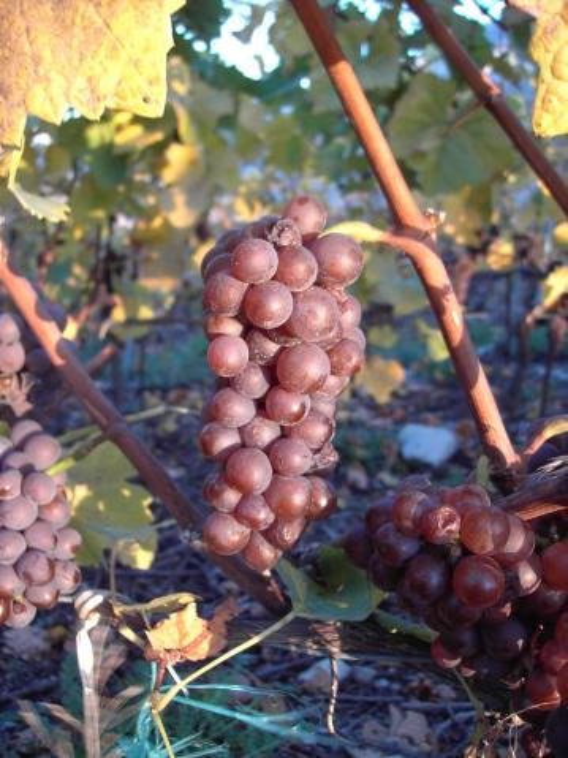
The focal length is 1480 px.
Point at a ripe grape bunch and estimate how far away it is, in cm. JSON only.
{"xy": [276, 377], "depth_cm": 44.6}
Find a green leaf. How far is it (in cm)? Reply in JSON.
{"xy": [111, 510], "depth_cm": 59.4}
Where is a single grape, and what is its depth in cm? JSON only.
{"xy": [337, 260], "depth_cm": 43.7}
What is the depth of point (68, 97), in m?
0.392
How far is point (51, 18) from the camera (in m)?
0.393
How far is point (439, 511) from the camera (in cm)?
43.2
